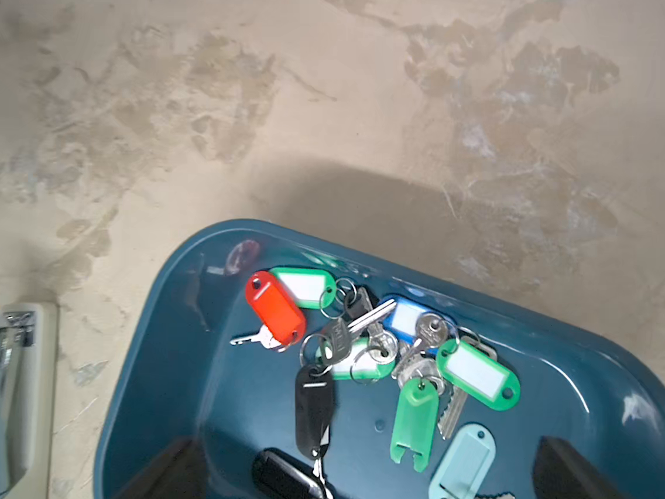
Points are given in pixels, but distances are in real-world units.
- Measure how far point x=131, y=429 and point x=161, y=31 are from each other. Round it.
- 10 inches
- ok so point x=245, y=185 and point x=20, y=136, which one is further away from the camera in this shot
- Point x=20, y=136
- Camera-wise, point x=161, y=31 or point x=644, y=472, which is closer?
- Point x=644, y=472
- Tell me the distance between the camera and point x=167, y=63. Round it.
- 12 inches
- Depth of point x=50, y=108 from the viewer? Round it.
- 13 inches
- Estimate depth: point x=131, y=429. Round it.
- 8 inches
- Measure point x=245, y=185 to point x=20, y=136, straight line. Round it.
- 8 inches
